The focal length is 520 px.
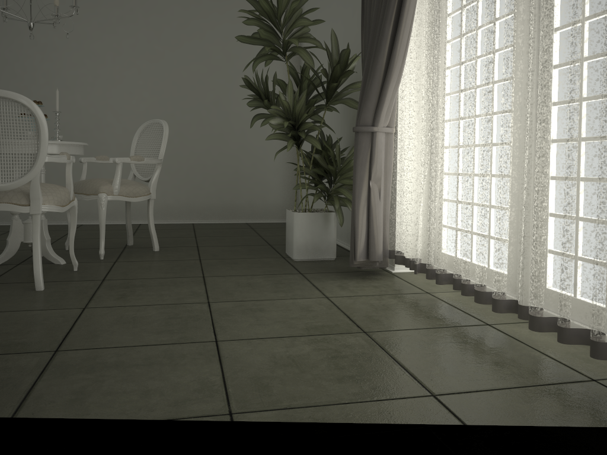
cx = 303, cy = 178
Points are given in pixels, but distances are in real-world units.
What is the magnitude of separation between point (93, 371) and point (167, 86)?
4.67 m

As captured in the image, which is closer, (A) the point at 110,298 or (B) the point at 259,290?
(A) the point at 110,298

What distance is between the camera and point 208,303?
2625 millimetres

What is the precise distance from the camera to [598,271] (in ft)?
5.43

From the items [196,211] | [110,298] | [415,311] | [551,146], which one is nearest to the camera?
[551,146]

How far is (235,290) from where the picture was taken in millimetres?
2904

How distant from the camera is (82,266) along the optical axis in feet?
11.4

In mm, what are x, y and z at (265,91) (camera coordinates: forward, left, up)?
(3872, 278, 640)

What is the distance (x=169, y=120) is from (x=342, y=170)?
2971 mm

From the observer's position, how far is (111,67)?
19.2 ft

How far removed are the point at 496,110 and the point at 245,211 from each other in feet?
14.2

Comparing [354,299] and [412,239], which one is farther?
[412,239]

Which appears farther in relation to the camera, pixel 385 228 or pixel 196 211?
pixel 196 211

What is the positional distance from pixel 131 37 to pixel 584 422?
5694 millimetres

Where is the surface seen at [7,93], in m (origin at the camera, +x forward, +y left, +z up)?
(2.64, 1.50, 0.43)

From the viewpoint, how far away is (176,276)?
10.5 feet

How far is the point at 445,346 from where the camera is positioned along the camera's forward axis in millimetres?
2045

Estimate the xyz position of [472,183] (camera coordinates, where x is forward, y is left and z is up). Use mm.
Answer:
(2422, -781, -27)

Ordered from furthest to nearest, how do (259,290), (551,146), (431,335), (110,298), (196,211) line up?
(196,211) → (259,290) → (110,298) → (431,335) → (551,146)

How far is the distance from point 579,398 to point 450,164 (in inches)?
51.1

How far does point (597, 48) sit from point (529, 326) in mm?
1021

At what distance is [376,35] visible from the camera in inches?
119

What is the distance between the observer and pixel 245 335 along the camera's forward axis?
213 cm
